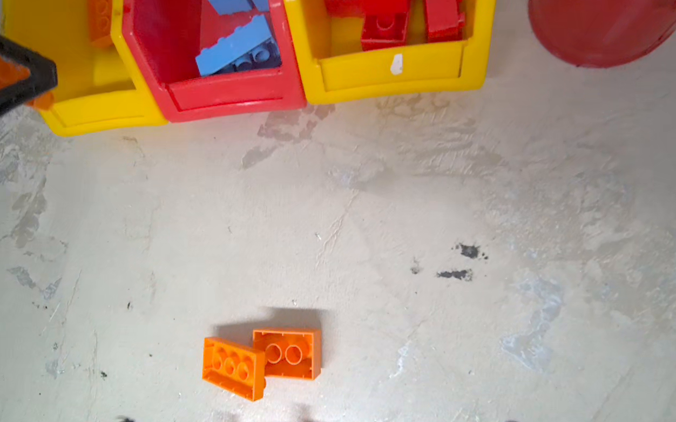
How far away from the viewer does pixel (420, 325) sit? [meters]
Around 0.261 m.
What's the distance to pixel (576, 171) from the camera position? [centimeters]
Around 25.5 cm.
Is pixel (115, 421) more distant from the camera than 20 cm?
Yes.
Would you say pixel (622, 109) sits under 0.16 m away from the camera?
No.
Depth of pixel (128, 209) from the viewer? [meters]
Around 0.333 m.
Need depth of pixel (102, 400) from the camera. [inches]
Around 12.3 in.
